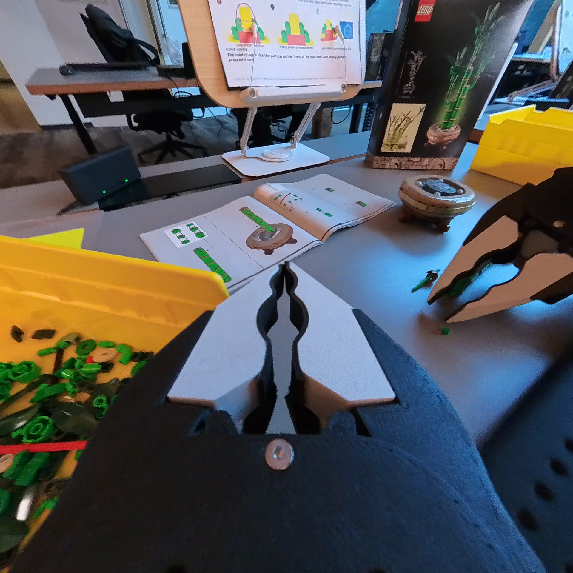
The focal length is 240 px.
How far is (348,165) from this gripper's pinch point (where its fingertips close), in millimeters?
512

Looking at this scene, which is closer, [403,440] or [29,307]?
[403,440]

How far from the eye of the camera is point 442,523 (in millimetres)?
41

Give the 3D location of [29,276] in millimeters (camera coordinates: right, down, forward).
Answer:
(-195, -8, 182)

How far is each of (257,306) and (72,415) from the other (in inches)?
7.02

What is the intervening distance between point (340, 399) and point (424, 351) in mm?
202

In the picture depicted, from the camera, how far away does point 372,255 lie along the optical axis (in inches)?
12.91

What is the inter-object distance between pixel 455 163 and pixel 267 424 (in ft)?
2.158

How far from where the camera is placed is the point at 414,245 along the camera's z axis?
34.5cm

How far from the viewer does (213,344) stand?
8.1 centimetres

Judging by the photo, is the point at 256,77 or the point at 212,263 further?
the point at 256,77

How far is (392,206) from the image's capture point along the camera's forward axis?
0.426m

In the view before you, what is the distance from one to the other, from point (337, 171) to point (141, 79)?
1.385 m

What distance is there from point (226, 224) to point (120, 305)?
221mm

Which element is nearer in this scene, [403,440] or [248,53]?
[403,440]

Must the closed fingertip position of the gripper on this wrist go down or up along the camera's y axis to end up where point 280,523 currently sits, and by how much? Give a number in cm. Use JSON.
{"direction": "down", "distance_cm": 5.5}

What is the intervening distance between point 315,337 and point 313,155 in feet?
2.013

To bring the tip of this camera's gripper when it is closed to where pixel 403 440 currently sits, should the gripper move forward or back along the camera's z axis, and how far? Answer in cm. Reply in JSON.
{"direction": "back", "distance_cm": 9.7}

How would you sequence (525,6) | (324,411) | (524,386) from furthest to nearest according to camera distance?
1. (525,6)
2. (524,386)
3. (324,411)

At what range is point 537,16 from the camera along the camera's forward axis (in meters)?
4.153

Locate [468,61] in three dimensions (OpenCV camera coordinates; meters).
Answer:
(0.322, -0.398, 0.424)

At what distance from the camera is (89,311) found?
19.5 centimetres

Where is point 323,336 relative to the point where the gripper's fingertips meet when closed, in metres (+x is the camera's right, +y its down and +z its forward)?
(0.013, 0.032, -0.069)

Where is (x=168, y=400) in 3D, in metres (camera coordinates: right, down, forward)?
(-0.032, 0.031, 0.064)

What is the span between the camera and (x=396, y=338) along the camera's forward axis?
0.236 m

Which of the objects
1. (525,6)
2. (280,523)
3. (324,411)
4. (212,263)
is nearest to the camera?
(280,523)

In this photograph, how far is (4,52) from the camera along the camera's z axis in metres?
2.593
